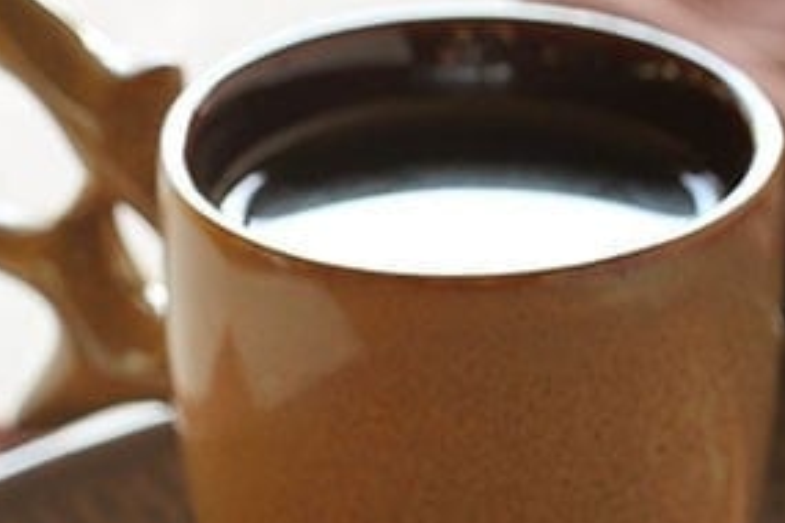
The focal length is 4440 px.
[request] Tell me the distance from the camera to the mug rim at (461, 17). Roughly is fine.
[reply] 536 mm or so.
[request] Estimate the camera's range to the point at (747, 262). Roughly is fine.
[reply] Estimated at 498 mm.
[request] The point at (199, 81) is how far from the camera? Roughly is fine.
[reply] Roughly 519 mm.
